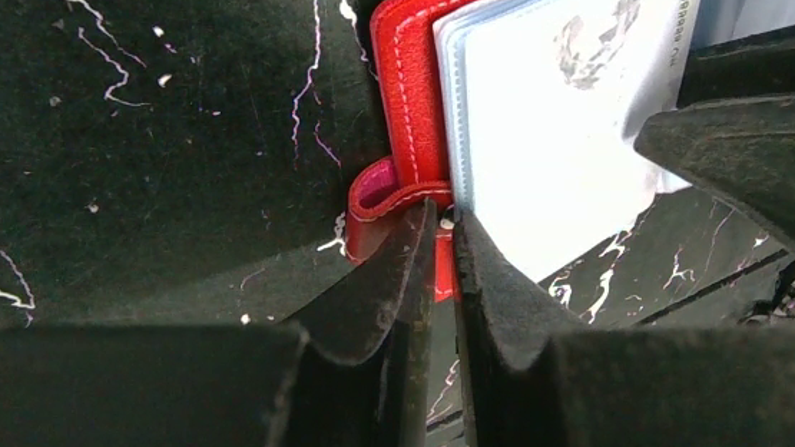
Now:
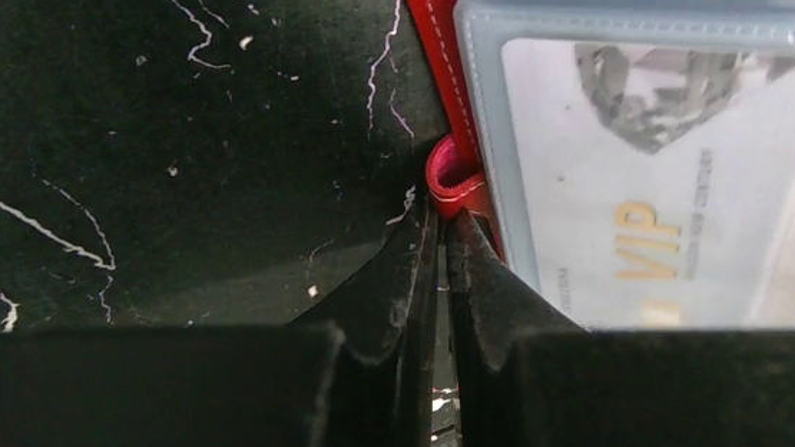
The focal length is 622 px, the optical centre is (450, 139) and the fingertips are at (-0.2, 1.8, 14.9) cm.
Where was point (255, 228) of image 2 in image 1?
[182, 260]
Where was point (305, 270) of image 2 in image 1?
[237, 298]
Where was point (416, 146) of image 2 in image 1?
[343, 174]
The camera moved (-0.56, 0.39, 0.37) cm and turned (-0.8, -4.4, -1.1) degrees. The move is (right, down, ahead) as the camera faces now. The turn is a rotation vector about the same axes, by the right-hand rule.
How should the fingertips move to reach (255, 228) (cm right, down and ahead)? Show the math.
In image 1: (182, 260)
Lens distortion: small
Corrected for the turn = (182, 260) rotated by (0.8, 4.4, 1.1) degrees = (235, 243)
Shift in x = 235 - 255 = -20 px
Pixels from centre = 235 - 450 = -215 px
Depth = (focal length * move right - pixels from centre * move ahead) / shift = (622 * (-0.56) - (-215) * 0.37) / (-20) = (-348.32 - (-79.55)) / (-20) = -268.77 / (-20) = 13.4 cm
Right of the camera = (x - centre x) * depth / focal length = (255 - 450) * 13.4 / 622 = -4.2 cm
Down from the camera = (y - centre y) * depth / focal length = (228 - 139) * 13.4 / 622 = 1.9 cm
From the fingertips = (right, down, depth) - fingertips = (-4.2, 1.9, 13.4) - (-0.2, 1.8, 14.9) = (-4.0, 0.1, -1.5) cm
Is that point where the fingertips would close? maybe
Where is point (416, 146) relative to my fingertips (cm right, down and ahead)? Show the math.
In image 1: (343, 174)
Lens distortion: small
Corrected for the turn = (343, 174) rotated by (0.8, 4.4, 1.1) degrees = (391, 163)
Shift in x = 391 - 416 = -25 px
Pixels from centre = 391 - 450 = -59 px
Depth = (focal length * move right - pixels from centre * move ahead) / shift = (622 * (-0.56) - (-59) * 0.37) / (-25) = (-348.32 - (-21.83)) / (-25) = -326.49 / (-25) = 13.1 cm
Right of the camera = (x - centre x) * depth / focal length = (416 - 450) * 13.1 / 622 = -0.7 cm
Down from the camera = (y - centre y) * depth / focal length = (146 - 139) * 13.1 / 622 = 0.1 cm
From the fingertips = (right, down, depth) - fingertips = (-0.7, 0.1, 13.1) - (-0.2, 1.8, 14.9) = (-0.5, -1.7, -1.8) cm
Is that point where the fingertips would close? no
